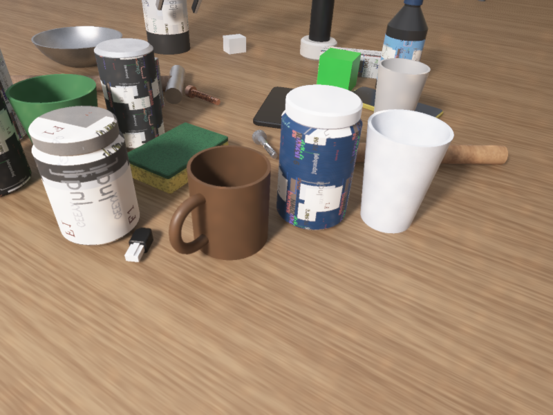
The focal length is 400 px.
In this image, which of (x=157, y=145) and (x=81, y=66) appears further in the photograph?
(x=81, y=66)

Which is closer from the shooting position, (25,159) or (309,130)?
(309,130)

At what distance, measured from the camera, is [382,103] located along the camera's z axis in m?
0.532

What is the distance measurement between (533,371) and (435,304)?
0.079 meters

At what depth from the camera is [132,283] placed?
0.339m

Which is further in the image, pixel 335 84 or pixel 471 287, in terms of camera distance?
pixel 335 84

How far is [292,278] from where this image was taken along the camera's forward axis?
0.353 meters

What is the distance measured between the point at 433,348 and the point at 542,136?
1.538 ft

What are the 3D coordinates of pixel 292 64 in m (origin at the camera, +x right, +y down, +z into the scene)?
(0.033, -0.294, 0.823)

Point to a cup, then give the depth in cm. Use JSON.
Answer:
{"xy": [400, 166], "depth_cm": 35.2}

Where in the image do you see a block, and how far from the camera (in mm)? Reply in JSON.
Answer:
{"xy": [234, 43], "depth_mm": 852}

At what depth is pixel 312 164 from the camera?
354mm

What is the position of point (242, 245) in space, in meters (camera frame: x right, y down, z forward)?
(-0.031, 0.034, 0.359)

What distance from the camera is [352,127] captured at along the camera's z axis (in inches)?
13.62

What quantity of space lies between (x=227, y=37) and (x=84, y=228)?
2.071 ft

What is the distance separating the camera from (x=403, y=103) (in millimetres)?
520

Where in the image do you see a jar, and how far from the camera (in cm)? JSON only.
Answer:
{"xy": [317, 155], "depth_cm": 34.7}

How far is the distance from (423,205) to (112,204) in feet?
1.066

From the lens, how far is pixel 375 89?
0.708m

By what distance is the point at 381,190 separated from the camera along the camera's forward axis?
37.8 centimetres

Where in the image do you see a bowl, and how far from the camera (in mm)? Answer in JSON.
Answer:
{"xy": [73, 41], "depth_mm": 803}
